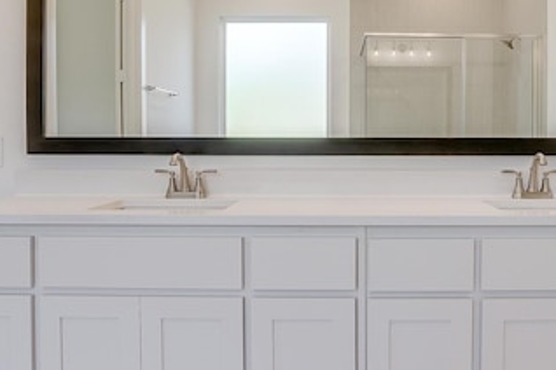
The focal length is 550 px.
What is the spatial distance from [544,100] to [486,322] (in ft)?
2.90

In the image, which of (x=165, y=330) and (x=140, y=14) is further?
(x=140, y=14)

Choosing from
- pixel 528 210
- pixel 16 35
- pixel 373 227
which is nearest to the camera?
pixel 373 227

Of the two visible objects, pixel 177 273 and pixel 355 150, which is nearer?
pixel 177 273

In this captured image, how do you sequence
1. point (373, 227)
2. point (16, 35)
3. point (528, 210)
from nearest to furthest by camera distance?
point (373, 227)
point (528, 210)
point (16, 35)

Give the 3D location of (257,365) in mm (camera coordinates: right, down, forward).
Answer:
(-45, 508, 1632)

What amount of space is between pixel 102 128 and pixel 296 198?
0.77 meters

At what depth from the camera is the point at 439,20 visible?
1.94 m

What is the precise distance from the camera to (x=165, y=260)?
1664mm

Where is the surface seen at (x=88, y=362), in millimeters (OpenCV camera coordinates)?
(-521, 497, 1719)

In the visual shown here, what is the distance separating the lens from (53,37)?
86.0 inches

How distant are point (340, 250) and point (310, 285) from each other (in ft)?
0.43

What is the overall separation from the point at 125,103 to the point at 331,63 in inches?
30.9

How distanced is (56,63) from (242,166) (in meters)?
0.79

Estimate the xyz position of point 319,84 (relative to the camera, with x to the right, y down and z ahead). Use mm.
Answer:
(159, -376, 2033)

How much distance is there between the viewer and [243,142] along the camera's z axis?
2.10 m

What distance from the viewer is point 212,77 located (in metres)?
2.10

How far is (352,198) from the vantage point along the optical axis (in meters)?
2.03

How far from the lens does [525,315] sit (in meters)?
1.50

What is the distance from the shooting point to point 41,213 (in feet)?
5.61

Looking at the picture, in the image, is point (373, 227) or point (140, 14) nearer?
point (373, 227)

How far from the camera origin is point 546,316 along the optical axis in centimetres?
149

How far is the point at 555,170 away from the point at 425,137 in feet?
1.61
